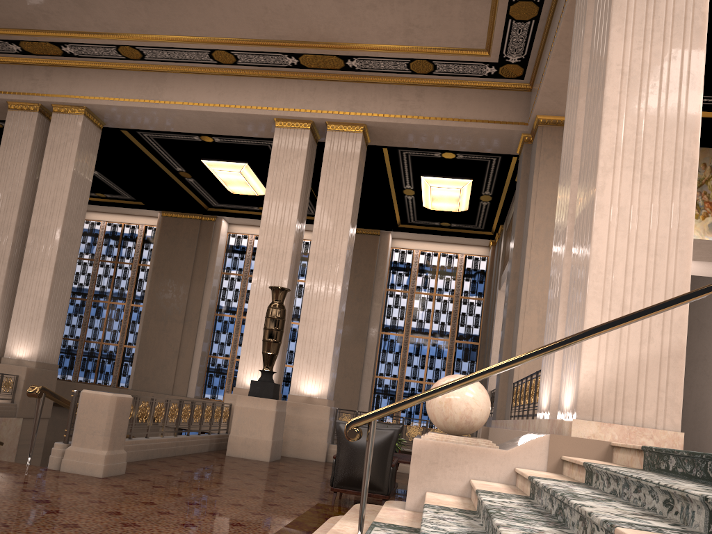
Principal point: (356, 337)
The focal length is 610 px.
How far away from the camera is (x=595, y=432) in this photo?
427 centimetres

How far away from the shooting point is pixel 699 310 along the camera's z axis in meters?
16.7

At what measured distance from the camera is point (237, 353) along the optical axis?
1908cm

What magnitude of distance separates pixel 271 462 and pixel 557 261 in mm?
5555

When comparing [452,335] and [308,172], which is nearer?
[308,172]

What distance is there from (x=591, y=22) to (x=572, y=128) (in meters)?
0.99

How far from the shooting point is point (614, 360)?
4.35m

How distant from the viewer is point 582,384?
14.3 feet

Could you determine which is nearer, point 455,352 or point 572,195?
point 572,195

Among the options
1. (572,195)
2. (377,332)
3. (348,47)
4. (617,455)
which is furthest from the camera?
(377,332)

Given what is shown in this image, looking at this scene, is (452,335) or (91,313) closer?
(452,335)

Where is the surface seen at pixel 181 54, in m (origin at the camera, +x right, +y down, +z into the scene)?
(-3.33, -5.41, 11.72)

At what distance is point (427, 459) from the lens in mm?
4397

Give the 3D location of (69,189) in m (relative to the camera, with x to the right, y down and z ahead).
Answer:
(-5.78, -2.98, 12.34)

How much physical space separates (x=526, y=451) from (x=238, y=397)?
20.2ft

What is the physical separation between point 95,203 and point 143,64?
8.41 meters

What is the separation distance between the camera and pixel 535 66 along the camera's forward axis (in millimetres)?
10558

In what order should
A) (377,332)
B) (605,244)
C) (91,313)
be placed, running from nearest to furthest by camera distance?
(605,244) → (377,332) → (91,313)

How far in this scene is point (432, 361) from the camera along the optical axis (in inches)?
719

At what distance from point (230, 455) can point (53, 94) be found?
849cm

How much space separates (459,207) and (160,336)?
386 inches

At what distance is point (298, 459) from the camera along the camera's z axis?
10.6 meters

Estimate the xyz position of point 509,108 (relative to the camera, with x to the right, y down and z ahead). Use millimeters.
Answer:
(2805, -4193, 11206)
